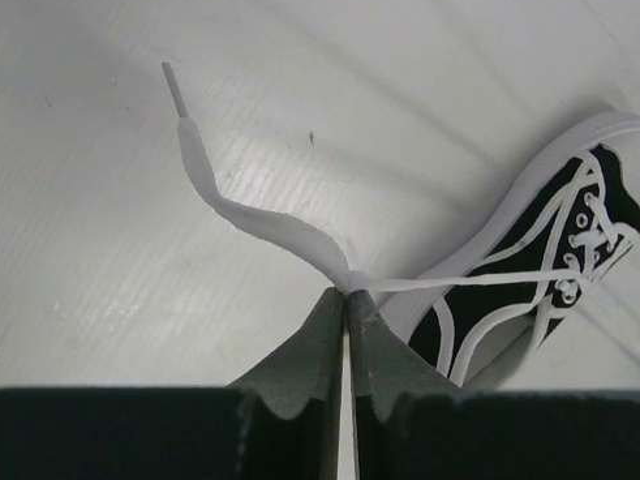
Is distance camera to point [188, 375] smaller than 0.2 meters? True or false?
false
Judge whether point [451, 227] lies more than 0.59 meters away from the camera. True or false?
false
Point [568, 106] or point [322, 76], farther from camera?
point [568, 106]
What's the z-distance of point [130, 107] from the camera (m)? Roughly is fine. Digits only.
0.26
